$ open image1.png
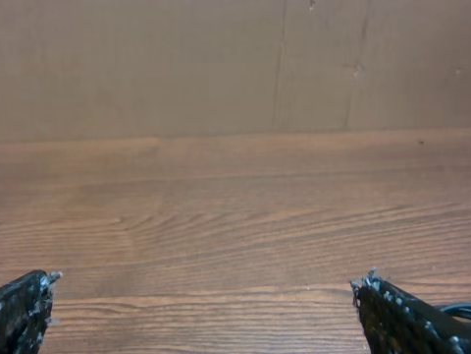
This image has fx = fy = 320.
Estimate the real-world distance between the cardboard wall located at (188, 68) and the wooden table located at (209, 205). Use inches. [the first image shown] 10.9 in
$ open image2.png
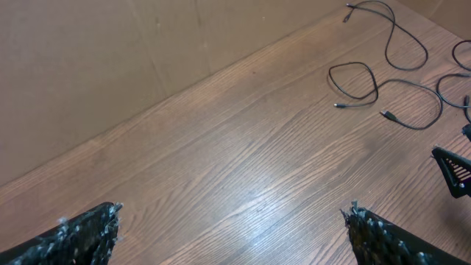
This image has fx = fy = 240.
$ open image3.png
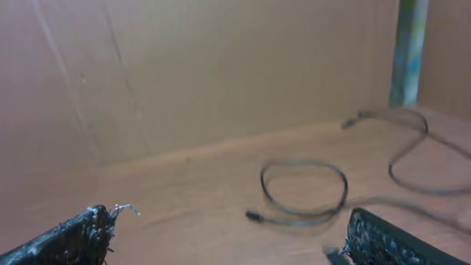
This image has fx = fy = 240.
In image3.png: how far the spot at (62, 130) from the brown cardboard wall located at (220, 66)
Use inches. 17.0 in
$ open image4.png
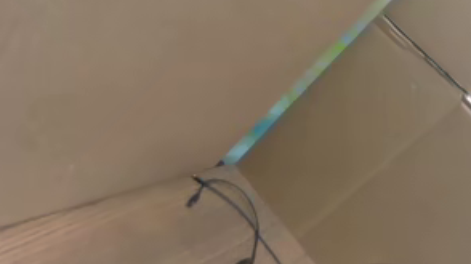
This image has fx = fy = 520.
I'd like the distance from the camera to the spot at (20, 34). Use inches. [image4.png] 17.3 in
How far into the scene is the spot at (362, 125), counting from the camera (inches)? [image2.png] 25.0 in
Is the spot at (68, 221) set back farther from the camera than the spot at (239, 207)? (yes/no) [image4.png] No
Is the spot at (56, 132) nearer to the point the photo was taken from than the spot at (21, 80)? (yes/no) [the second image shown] No
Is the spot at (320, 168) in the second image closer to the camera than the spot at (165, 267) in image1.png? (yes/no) No
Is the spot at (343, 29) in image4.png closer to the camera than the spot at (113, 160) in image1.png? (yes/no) No
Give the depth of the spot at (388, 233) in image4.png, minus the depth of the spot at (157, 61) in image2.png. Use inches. 17.3 in
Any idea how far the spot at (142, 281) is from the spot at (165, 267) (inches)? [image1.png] 1.1 in
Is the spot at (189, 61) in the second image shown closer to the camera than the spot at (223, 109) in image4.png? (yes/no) Yes
